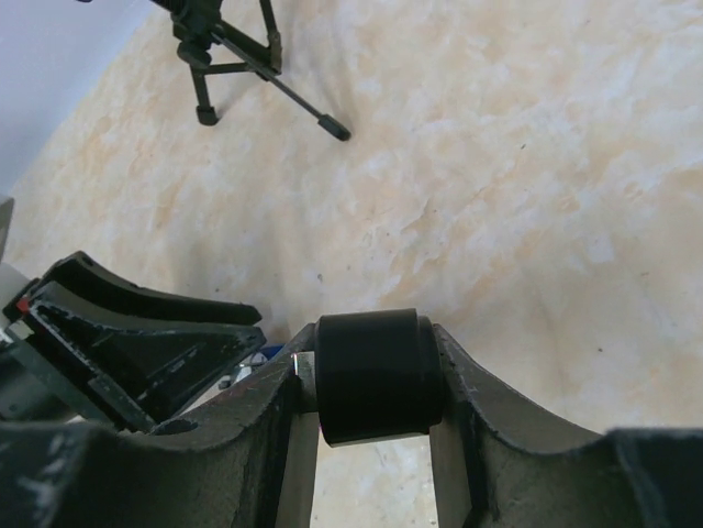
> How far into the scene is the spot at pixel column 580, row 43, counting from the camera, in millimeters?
Depth: 236 mm.
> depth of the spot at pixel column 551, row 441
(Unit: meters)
I'd say 0.063 m.
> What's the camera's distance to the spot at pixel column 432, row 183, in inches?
11.1 in from the camera.
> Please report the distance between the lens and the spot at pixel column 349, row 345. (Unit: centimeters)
Close to 11.9 cm.
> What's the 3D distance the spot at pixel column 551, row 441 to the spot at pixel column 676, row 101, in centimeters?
approx 21.0 cm
